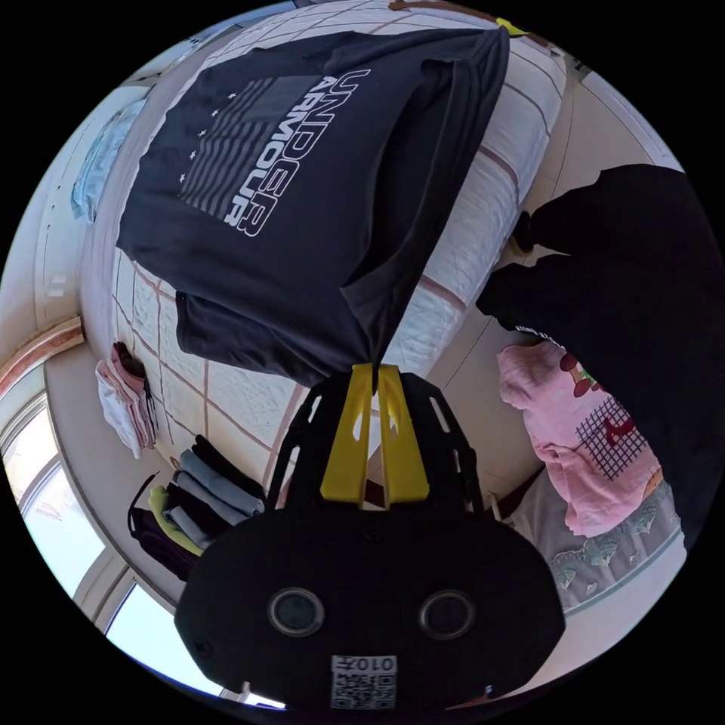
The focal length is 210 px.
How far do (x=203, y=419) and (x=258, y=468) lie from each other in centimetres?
18.5

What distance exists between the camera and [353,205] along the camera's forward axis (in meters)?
0.188

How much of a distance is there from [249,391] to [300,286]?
20.6 cm

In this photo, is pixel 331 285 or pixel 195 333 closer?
pixel 331 285

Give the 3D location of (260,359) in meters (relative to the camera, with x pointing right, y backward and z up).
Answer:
(-0.151, -0.287, 0.013)

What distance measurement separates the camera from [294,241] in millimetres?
216

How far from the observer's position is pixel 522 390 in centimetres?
44.5

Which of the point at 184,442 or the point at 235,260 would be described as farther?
the point at 184,442

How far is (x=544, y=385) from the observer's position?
0.398 metres

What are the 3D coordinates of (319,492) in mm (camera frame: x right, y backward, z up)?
(-15, -62, -40)

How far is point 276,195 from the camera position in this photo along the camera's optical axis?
199 millimetres

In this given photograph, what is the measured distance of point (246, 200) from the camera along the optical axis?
20.8 centimetres

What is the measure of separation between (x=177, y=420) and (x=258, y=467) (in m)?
0.331

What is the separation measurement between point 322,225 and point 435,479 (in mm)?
253

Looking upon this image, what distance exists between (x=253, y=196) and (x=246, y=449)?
46.7 cm

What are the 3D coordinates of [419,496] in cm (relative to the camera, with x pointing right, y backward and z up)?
(1.8, -6.0, -4.1)

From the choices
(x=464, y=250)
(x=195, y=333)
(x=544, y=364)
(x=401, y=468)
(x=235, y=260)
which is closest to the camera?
(x=401, y=468)

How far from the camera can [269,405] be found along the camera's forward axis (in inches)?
12.91

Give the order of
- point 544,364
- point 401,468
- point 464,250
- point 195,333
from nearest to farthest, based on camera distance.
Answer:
point 401,468 < point 464,250 < point 195,333 < point 544,364

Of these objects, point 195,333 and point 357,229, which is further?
point 195,333

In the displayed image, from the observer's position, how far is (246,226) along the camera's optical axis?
221mm

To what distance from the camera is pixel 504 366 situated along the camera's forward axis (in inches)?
19.63

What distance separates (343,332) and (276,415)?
196 millimetres
